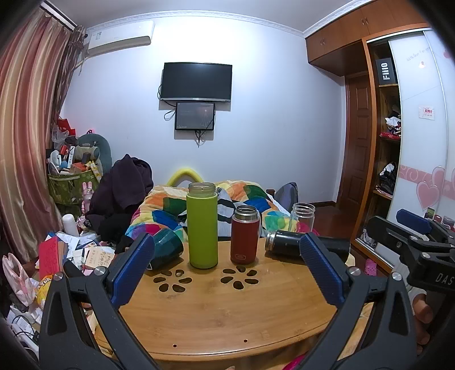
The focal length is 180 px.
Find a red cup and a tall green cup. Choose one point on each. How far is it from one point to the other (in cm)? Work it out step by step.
Red cup: pixel (244, 236), depth ≈ 35.4 cm
Tall green cup: pixel (202, 228), depth ≈ 33.0 cm
Gap in the image plane ≈ 8.9 cm
Depth gap = 35.4 - 33.0 = 2.4 cm
Straight-line distance = sqrt(gap in the image plane^2 + depth gap^2) = sqrt(8.9^2 + 2.4^2) = 9.2 cm
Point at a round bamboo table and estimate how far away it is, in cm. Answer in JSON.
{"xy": [227, 313], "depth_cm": 22.6}
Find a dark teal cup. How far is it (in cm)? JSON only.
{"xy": [166, 250], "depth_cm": 33.1}
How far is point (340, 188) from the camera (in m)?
2.26
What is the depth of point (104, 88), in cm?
140.4
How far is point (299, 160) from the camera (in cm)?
210.4
